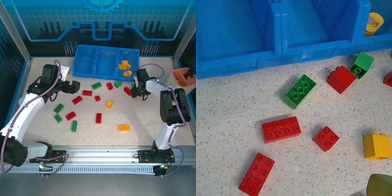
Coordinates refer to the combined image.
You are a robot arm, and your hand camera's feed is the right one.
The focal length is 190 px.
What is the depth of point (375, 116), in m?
0.373
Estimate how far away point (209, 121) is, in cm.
33.6
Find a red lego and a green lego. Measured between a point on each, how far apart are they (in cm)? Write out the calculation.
Red lego: pixel (256, 174), depth ≈ 29.5 cm
Green lego: pixel (299, 90), depth ≈ 35.9 cm
Gap across the image ≈ 16.0 cm
Depth gap = 35.9 − 29.5 = 6.4 cm
Total distance = √(gap across the image² + depth gap²) = √(16.0² + 6.4²) = 17.2 cm
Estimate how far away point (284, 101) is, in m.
0.360
